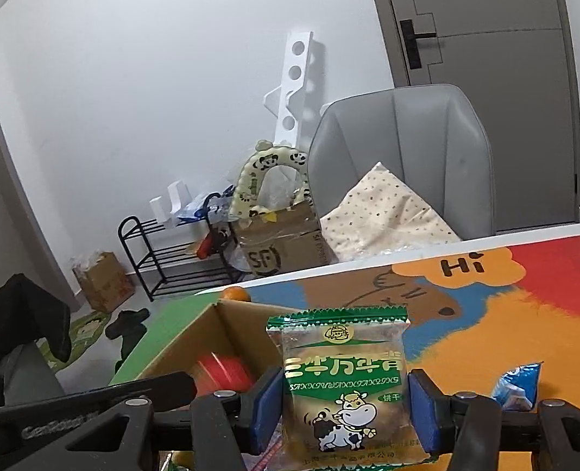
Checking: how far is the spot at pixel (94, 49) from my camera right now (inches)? 77.0in
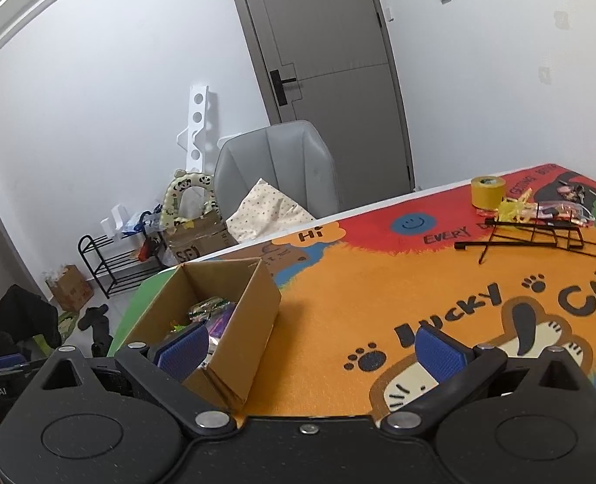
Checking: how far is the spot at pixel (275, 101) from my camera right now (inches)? 76.5in
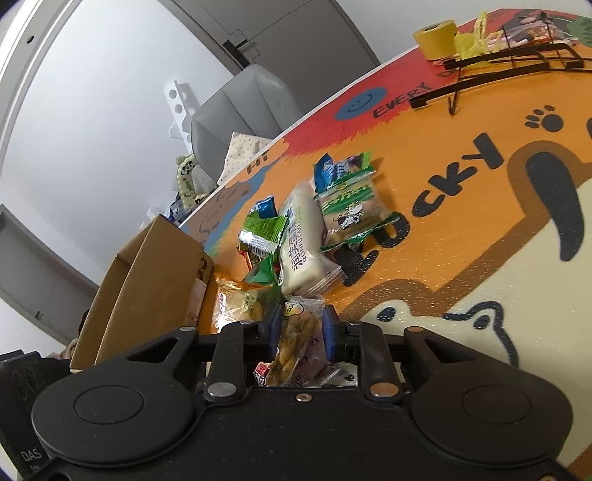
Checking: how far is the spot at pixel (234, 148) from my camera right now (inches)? 39.6in
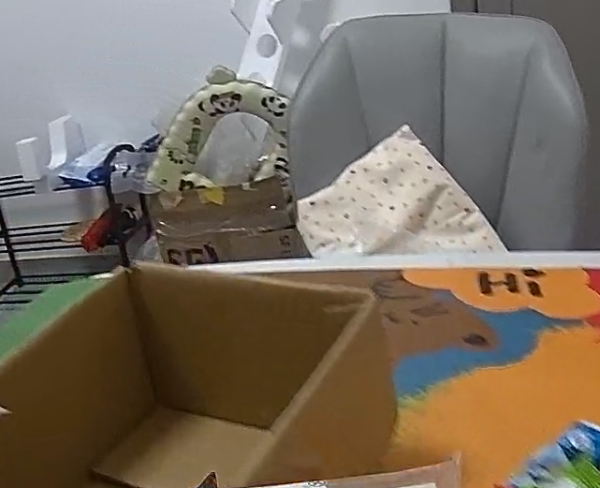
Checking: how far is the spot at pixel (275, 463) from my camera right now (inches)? 9.6in
